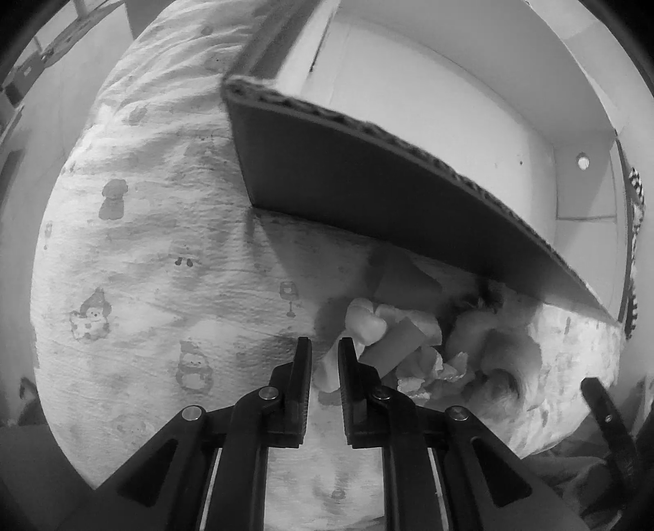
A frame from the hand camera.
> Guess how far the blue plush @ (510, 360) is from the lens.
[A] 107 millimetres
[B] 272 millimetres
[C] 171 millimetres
A
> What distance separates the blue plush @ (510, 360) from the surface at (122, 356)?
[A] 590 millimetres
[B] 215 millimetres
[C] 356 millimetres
B
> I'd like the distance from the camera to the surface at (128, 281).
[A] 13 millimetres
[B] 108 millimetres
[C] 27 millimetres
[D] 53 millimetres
B
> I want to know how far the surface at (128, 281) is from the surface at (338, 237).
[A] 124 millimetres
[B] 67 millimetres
A
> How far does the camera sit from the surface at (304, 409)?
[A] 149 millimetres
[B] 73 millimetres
B
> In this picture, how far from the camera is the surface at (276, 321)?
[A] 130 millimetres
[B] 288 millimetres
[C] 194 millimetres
A
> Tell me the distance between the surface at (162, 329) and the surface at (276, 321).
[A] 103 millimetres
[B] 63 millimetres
B
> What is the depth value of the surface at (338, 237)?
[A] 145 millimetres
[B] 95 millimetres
A
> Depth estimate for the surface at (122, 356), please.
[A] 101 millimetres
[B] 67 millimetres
A
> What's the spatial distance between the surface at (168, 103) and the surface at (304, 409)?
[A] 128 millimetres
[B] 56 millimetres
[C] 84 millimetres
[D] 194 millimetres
D
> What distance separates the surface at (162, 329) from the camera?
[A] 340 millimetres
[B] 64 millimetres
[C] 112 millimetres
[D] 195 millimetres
C
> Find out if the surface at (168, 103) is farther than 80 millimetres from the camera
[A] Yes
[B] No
A
